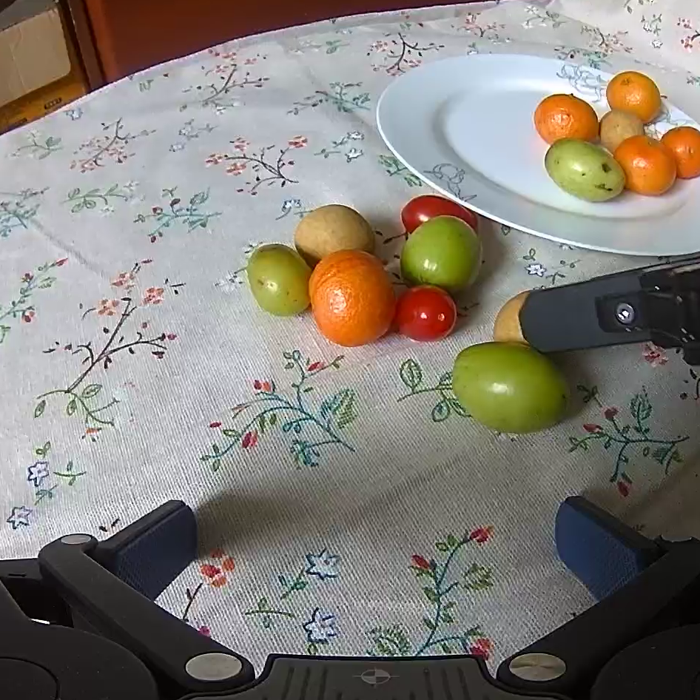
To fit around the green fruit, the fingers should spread 0.034 m.
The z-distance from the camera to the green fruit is 0.154 m.
